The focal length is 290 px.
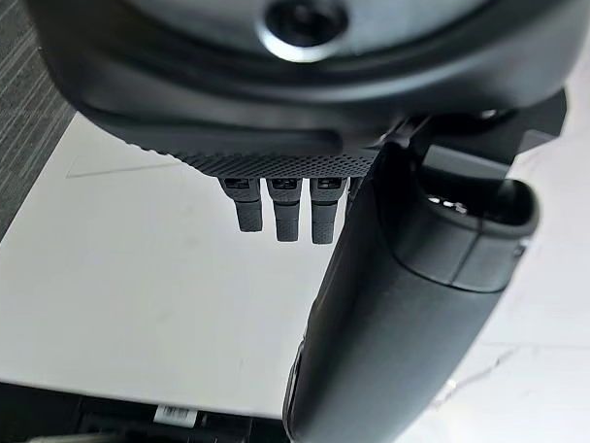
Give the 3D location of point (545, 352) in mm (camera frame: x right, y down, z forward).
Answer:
(354, 184, 393)

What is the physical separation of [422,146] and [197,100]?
4.1 centimetres

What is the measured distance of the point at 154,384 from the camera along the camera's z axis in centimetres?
40.2

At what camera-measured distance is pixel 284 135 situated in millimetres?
60

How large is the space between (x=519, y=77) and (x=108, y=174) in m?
0.704

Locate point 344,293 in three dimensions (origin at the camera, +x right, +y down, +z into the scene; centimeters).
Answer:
(1.2, 1.8, 7.2)

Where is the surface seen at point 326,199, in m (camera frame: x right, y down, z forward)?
(0.017, -0.011, 0.153)

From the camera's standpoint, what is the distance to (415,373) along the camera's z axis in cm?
6.8

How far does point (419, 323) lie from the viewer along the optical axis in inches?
2.42

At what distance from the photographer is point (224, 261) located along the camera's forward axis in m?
0.455

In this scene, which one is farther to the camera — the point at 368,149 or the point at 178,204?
the point at 178,204

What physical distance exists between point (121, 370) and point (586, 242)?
726 millimetres

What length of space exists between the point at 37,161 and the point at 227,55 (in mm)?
876

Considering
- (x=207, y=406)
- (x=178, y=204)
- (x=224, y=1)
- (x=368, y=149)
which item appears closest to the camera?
(x=224, y=1)

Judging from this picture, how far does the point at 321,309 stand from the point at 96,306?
1.716ft

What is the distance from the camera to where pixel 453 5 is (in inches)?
1.51

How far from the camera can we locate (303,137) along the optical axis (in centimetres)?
6.0

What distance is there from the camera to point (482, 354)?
410 mm

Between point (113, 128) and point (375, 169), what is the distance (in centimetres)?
5.6

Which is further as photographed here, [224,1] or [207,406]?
[207,406]

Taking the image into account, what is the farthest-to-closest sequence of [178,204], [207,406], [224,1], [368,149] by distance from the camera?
[178,204], [207,406], [368,149], [224,1]

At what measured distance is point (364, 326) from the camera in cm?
6.8

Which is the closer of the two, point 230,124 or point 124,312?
point 230,124
